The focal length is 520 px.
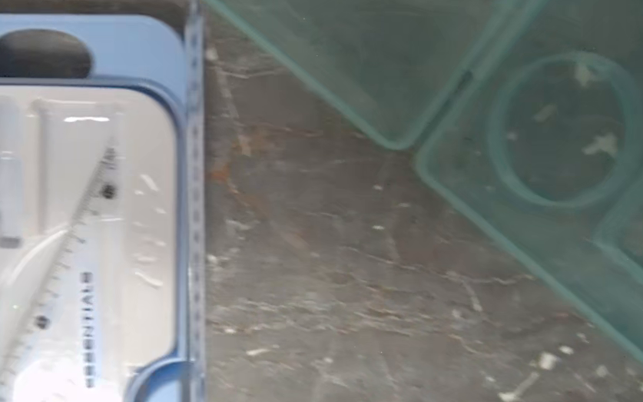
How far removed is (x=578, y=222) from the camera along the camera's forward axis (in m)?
0.20

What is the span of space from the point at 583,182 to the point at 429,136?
5.5cm

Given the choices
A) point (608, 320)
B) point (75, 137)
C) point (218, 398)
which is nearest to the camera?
point (75, 137)

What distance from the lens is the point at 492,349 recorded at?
0.20 meters

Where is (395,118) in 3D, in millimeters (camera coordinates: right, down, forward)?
(23, -26, 189)

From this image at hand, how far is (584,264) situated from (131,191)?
0.16 metres

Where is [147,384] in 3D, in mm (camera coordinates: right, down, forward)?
(-58, 57, 162)

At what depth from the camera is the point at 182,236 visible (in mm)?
161

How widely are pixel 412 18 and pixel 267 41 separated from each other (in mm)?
50

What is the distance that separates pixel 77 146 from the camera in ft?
0.50

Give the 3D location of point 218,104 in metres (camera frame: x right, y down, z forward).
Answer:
(-0.037, -0.032, 0.178)

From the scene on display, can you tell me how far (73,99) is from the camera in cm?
15.0

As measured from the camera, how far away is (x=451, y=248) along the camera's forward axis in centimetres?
19.6

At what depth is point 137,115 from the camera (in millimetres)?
154

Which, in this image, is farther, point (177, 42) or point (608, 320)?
point (608, 320)

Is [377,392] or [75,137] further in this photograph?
[377,392]

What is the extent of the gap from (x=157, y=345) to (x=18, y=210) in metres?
0.06

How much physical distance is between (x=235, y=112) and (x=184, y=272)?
0.06 meters

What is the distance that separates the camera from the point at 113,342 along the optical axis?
0.16 m

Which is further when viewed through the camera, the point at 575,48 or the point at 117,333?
the point at 575,48

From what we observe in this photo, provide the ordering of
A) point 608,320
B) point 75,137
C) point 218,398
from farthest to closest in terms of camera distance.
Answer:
1. point 608,320
2. point 218,398
3. point 75,137

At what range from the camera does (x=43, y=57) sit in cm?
16.6
